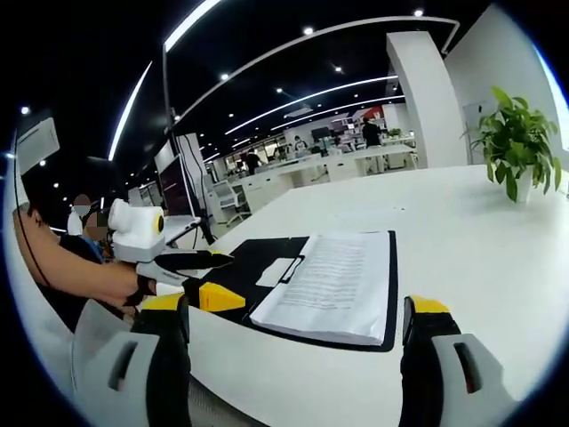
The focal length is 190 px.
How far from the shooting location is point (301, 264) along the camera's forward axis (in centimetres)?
40.5

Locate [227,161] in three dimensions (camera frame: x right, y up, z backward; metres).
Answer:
(-2.045, 1.775, -5.461)

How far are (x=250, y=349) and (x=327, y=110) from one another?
6.90 metres

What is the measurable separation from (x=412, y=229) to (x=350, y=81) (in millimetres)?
5309

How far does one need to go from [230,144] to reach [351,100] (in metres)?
4.50

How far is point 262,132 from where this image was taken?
5.68 metres

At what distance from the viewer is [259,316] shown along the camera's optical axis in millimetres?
287

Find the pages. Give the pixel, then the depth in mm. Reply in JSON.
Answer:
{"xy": [333, 284], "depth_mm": 314}

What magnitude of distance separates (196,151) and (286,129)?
299.5cm

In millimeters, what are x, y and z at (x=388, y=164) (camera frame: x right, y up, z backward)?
(2535, 1430, -4382)

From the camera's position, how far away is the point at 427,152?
2020 millimetres

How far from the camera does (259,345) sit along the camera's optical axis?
23.7 centimetres

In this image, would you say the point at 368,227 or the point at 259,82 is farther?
the point at 259,82

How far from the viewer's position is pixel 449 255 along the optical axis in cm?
26.7

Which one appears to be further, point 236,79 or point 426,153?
point 236,79

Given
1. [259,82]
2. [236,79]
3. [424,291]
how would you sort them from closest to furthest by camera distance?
[424,291] → [236,79] → [259,82]

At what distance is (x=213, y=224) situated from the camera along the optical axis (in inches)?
150.65

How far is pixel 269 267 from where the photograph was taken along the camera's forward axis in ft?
1.47
